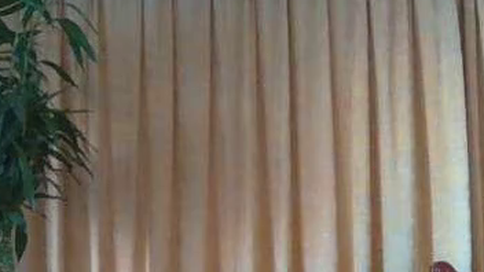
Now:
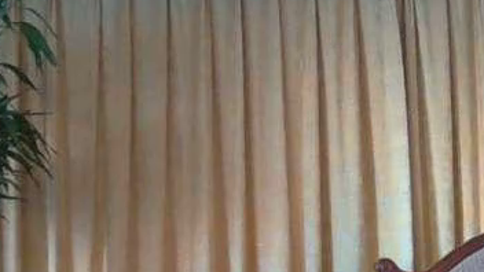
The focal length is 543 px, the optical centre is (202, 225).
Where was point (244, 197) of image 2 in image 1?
[289, 195]
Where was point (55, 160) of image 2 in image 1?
[97, 158]
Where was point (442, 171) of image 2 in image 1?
out of view
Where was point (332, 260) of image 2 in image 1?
[383, 261]
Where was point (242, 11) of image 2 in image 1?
[288, 1]
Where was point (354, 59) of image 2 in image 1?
[407, 48]
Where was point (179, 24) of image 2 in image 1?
[222, 16]
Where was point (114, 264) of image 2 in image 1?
[156, 263]
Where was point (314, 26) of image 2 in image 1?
[364, 14]
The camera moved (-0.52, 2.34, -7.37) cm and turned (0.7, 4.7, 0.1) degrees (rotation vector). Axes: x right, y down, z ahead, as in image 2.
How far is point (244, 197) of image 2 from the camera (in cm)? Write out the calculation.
In image 1: (289, 195)
Lens distortion: small
Corrected for the turn = (289, 195) rotated by (-0.7, -4.7, -0.1) degrees = (244, 202)
Parallax in y = 202 - 197 = 5 px, too small to triangulate
Estimated depth ≈ 251.4 cm
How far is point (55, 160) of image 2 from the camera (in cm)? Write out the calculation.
In image 1: (97, 158)
Lens distortion: small
Corrected for the turn = (97, 158) rotated by (-0.7, -4.7, -0.1) degrees = (50, 164)
Parallax in x = 50 - 55 = -5 px, too small to triangulate
Estimated depth ≈ 257.4 cm
